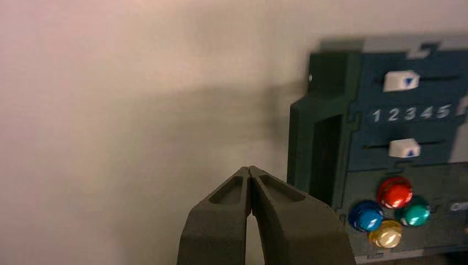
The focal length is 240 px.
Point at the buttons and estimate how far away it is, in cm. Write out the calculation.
Location: (395, 192)
Edges: (377, 192), (413, 192)
Apparent span = 413 - 377 = 36 px
Actual span ≈ 3.2 cm
Distance = focal length * actual span / apparent span = 240 * 3.2 / 36 = 21.3 cm
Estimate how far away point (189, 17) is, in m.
0.248
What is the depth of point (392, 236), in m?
0.233
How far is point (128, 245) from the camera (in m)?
0.325
